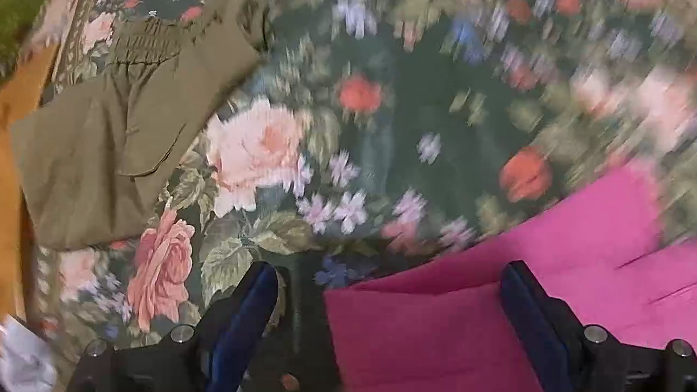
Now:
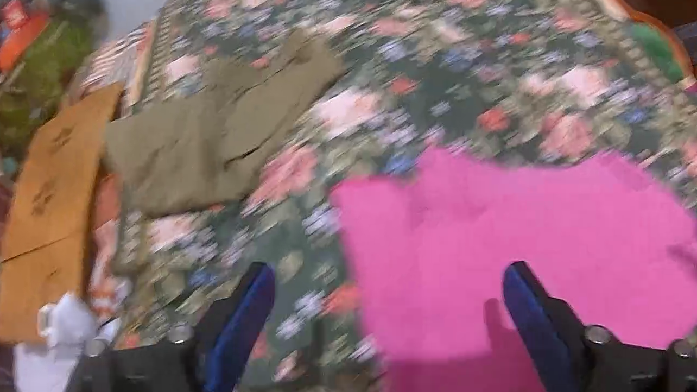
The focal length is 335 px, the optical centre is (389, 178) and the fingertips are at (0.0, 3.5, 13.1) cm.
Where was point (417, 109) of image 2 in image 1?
[378, 154]
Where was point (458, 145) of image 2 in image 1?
[458, 234]
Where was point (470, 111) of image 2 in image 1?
[485, 154]
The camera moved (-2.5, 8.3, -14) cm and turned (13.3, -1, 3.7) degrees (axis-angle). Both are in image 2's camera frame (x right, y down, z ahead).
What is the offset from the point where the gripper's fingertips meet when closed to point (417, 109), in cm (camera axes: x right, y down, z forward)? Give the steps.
Same point in image 1: (378, 154)
Lens distortion: small
With the camera's turn undone = (378, 154) rotated by (-13.3, 1, -3.7) degrees = (385, 233)
Parallax in y = 233 - 109 = 124 px
Pixels from centre = 233 - 178 = 55 px
Depth = (focal length * move down - pixels from centre * move ahead) / parallax = (335 * 8.3 - 55 * (-14)) / 124 = (2780.5 - (-770)) / 124 = 3550.5 / 124 = 28.6 cm
Right of the camera = (x - centre x) * depth / focal length = (417 - 389) * 28.6 / 335 = 2.4 cm
Down from the camera = (y - centre y) * depth / focal length = (109 - 178) * 28.6 / 335 = -5.9 cm
From the fingertips = (right, down, depth) - fingertips = (2.4, -5.9, 28.6) - (0.0, 3.5, 13.1) = (2.4, -9.4, 15.5) cm
If I closed now, would that point be between the fingertips? no
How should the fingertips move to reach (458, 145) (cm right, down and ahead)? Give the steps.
Same point in image 1: (458, 234)
Lens distortion: small
With the camera's turn undone = (458, 234) rotated by (-13.3, 1, -3.7) degrees = (475, 314)
Parallax in y = 314 - 145 = 169 px
Pixels from centre = 314 - 178 = 136 px
Depth = (focal length * move down - pixels from centre * move ahead) / parallax = (335 * 8.3 - 136 * (-14)) / 169 = (2780.5 - (-1904)) / 169 = 4684.5 / 169 = 27.7 cm
Right of the camera ≈ 5.9 cm
Down from the camera ≈ -2.7 cm
From the fingertips = (right, down, depth) - fingertips = (5.9, -2.7, 27.7) - (0.0, 3.5, 13.1) = (5.9, -6.2, 14.6) cm
If I closed now, would that point be between the fingertips? no
